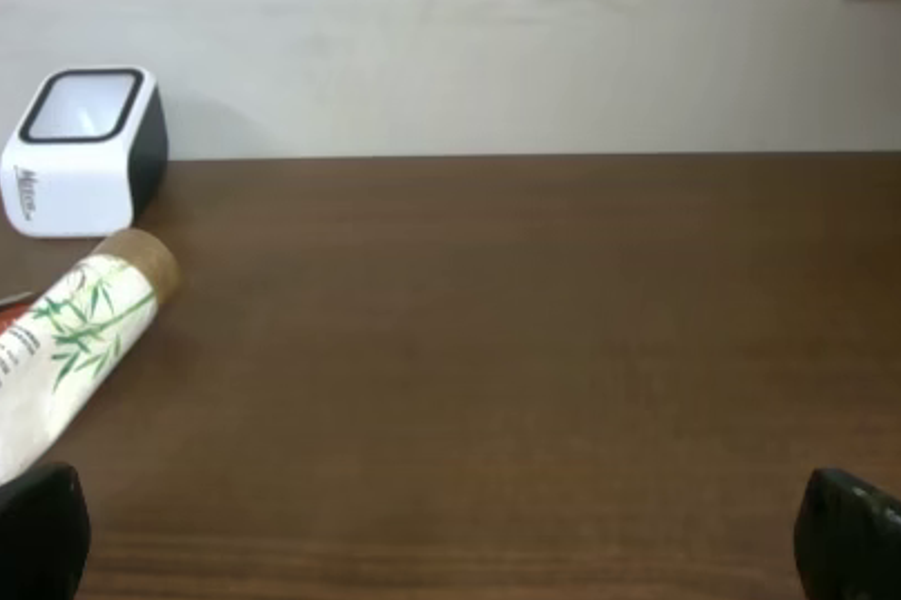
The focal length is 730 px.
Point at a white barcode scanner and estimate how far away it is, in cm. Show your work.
Pixel: (83, 155)
Opposite edges: (3, 151), (166, 151)
Size in the image = 166 − 3 = 163 px
Actual size ≈ 11.5 cm
Distance = focal length × actual size / size in the image = 730 × 11.5 / 163 = 51.5 cm
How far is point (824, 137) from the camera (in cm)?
62.7
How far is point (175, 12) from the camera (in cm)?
57.5
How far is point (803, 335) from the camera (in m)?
0.404
